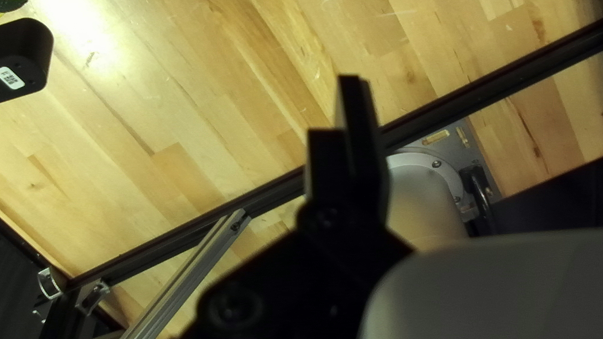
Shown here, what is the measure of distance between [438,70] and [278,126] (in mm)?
166

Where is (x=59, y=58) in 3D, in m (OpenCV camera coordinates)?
(-0.222, -0.102, 0.549)

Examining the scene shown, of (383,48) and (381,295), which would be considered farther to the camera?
(383,48)

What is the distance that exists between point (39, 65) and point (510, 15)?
0.409m

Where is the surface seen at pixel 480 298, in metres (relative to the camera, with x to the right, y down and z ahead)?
(0.021, 0.015, 0.072)

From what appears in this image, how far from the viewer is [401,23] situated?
1.809 ft

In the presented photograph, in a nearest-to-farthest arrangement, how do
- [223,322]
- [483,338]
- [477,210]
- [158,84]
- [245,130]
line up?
[483,338] → [223,322] → [158,84] → [245,130] → [477,210]

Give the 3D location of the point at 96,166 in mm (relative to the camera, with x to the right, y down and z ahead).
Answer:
(-211, -4, 625)

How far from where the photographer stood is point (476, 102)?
595 mm

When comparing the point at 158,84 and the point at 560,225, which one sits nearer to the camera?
the point at 158,84

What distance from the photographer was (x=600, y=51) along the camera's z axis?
0.567 m

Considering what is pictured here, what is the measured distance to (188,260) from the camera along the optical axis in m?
0.630

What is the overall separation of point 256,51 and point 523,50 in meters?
0.254

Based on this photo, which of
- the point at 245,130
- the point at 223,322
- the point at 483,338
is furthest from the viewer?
the point at 245,130

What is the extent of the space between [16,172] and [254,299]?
60.1cm

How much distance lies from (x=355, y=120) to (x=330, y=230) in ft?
0.095

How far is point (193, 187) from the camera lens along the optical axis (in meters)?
0.651

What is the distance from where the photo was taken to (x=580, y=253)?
0.077 metres

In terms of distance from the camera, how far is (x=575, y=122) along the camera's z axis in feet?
2.073

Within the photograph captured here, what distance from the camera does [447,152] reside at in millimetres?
639

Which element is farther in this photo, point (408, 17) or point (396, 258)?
point (408, 17)

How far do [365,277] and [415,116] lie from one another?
0.535 meters

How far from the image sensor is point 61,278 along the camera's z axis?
71.4 cm
